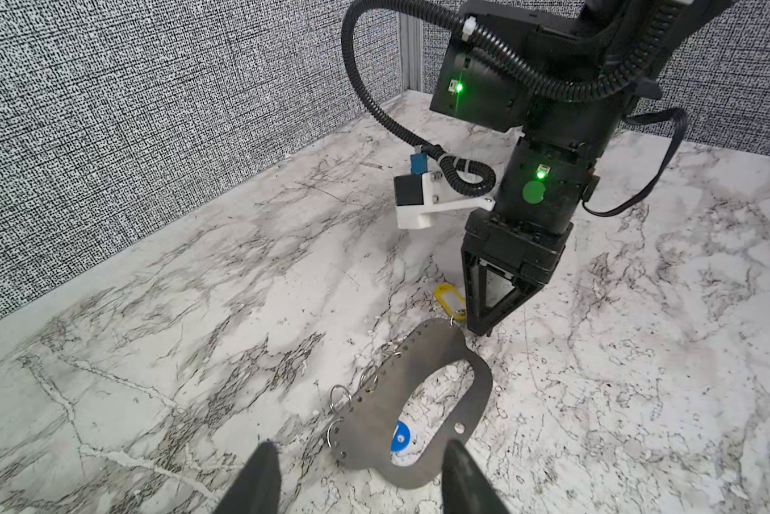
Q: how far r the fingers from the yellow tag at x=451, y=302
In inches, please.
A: 11.9 inches away.
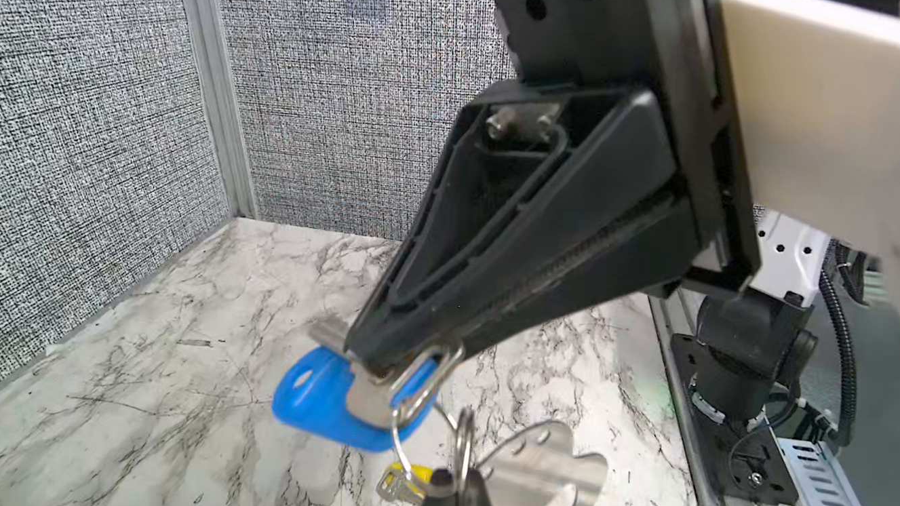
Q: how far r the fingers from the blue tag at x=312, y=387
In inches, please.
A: 1.5 inches away.
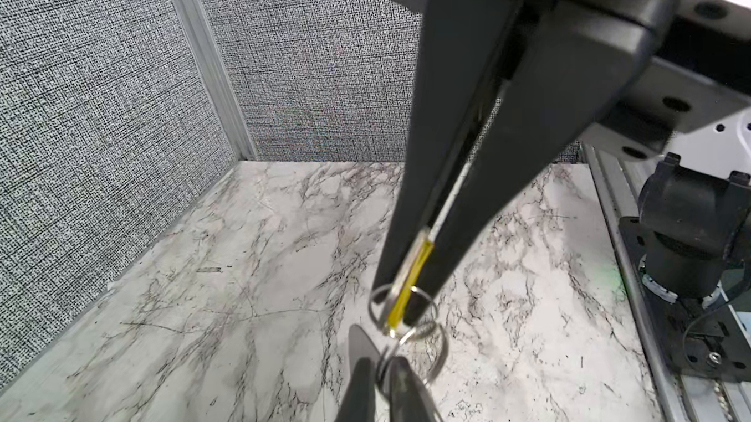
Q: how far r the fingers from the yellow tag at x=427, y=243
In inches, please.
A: 1.4 inches away.
